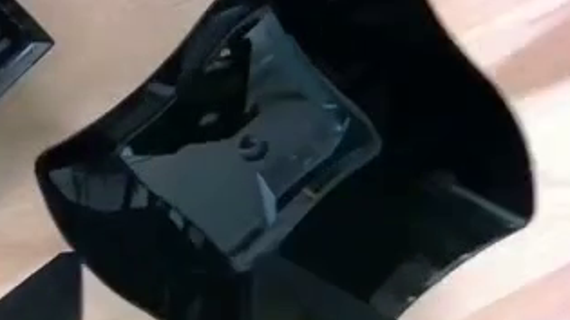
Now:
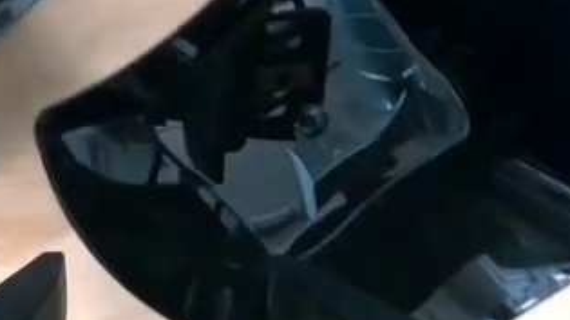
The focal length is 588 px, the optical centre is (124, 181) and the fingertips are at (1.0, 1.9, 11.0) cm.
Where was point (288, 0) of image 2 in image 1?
[225, 56]
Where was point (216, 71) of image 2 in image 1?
[175, 112]
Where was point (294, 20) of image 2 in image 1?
[232, 69]
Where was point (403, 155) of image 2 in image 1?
[332, 170]
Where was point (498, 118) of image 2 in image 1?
[402, 136]
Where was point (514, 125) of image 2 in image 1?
[414, 141]
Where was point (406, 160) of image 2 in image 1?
[334, 173]
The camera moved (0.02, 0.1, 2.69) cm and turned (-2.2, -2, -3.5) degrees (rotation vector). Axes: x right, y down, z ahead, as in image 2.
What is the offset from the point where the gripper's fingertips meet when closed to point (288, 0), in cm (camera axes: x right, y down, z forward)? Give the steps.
Same point in image 1: (225, 56)
Lens distortion: small
With the camera's turn undone = (225, 56) rotated by (2.2, 2, 3.5) degrees = (256, 38)
Disparity in y = 38 - 0 = 38 px
Pixels from centre = 38 - 181 = -143 px
Depth = (focal length · move down - pixels from centre · move ahead) / disparity = (588 · 0.1 - (-143) · 2.69) / 38 = (58.8 - (-384.67)) / 38 = 443.47 / 38 = 11.7 cm
Right of the camera = (x - centre x) · depth / focal length = (288 - 124) · 11.7 / 588 = 3.3 cm
Down from the camera = (y - centre y) · depth / focal length = (0 - 181) · 11.7 / 588 = -3.6 cm
From the fingertips = (right, down, depth) - fingertips = (3.3, -3.6, 11.7) - (1.0, 1.9, 11.0) = (2.3, -5.5, 0.7) cm
Would the fingertips close on that exact spot? no
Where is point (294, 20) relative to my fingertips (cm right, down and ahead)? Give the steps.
Same point in image 1: (232, 69)
Lens distortion: small
With the camera's turn undone = (232, 69) rotated by (2.2, 2, 3.5) degrees = (262, 52)
Disparity in x = 262 - 294 = -32 px
Pixels from centre = 262 - 124 = 138 px
Depth = (focal length · move right - pixels from centre · move ahead) / disparity = (588 · 0.02 - 138 · 2.69) / (-32) = (11.76 - 371.22) / (-32) = -359.46 / (-32) = 11.2 cm
Right of the camera = (x - centre x) · depth / focal length = (294 - 124) · 11.2 / 588 = 3.2 cm
Down from the camera = (y - centre y) · depth / focal length = (20 - 181) · 11.2 / 588 = -3.1 cm
From the fingertips = (right, down, depth) - fingertips = (3.2, -3.1, 11.2) - (1.0, 1.9, 11.0) = (2.2, -5.0, 0.2) cm
Would the fingertips close on that exact spot? no
